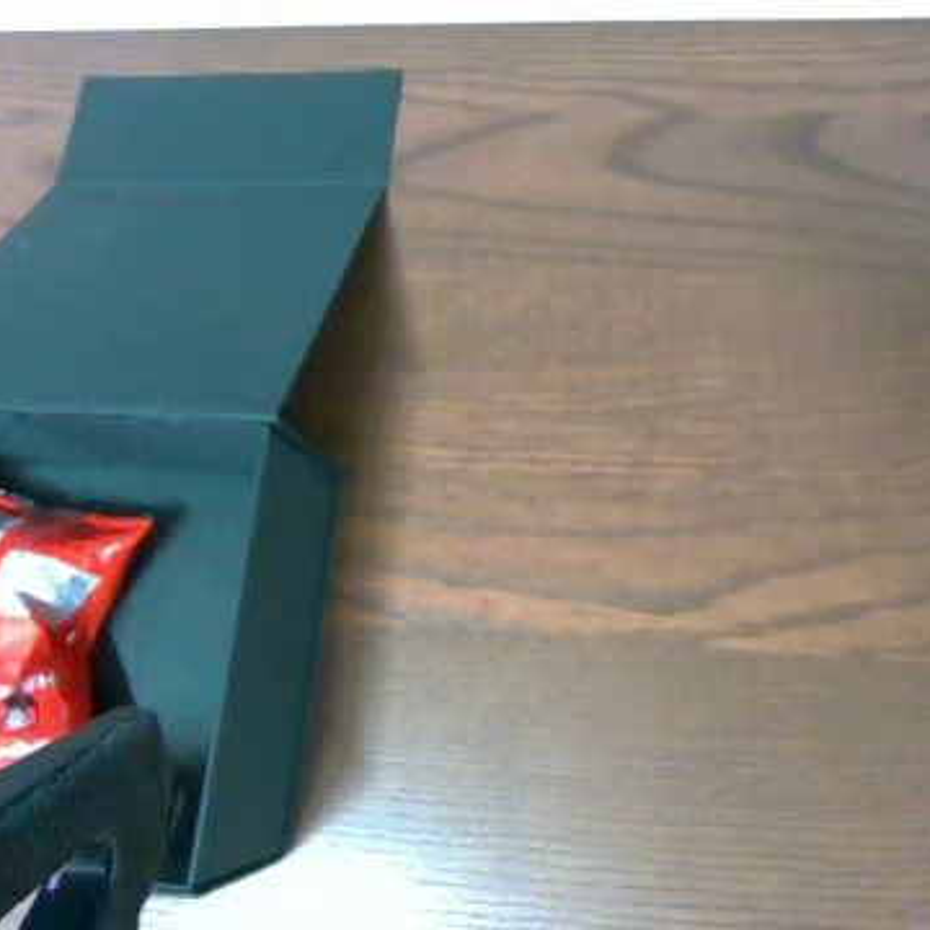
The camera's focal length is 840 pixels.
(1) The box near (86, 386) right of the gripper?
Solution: No
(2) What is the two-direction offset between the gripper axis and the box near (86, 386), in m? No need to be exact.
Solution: You'd move 0.21 m to the left and 0.05 m down.
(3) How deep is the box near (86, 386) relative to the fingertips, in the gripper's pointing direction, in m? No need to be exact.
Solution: 0.27 m ahead.
